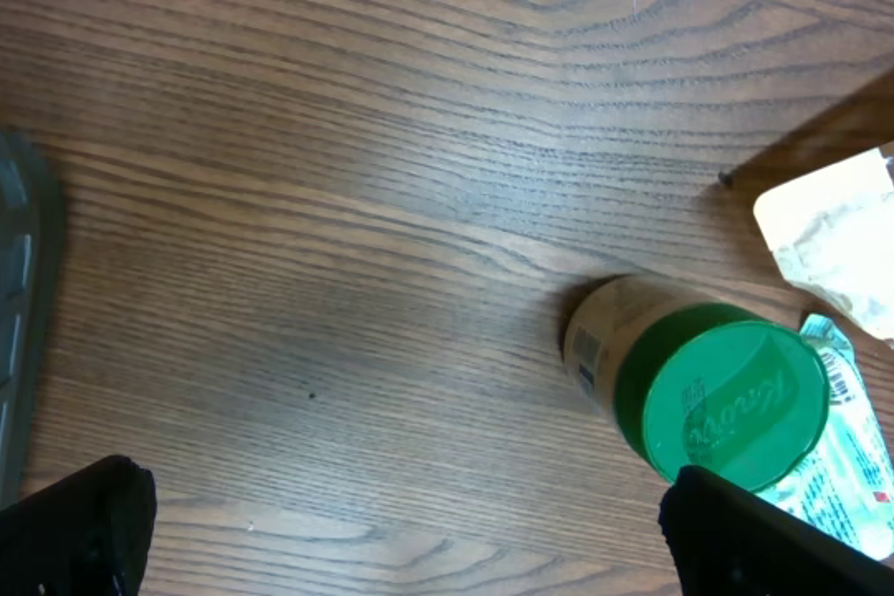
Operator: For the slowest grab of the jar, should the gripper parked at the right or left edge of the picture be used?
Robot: left
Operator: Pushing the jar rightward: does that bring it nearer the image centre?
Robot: no
